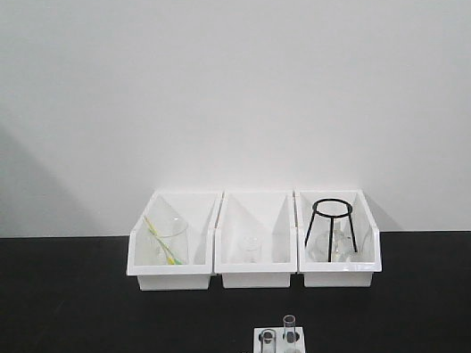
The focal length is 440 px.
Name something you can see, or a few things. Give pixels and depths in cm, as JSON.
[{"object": "small glass beaker", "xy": [249, 248], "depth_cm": 95.7}, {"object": "glass beaker with green stirrer", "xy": [172, 234], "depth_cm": 100.4}]
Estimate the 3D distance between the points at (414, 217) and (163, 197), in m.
0.583
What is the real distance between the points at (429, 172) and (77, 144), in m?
0.782
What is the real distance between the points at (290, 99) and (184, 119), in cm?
22.8
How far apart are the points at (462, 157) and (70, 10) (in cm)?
86.5
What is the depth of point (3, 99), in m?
0.895
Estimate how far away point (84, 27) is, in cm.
84.9
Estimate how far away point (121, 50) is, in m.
0.874
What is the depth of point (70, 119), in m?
0.926
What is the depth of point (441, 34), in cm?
88.0
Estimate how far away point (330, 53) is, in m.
0.882
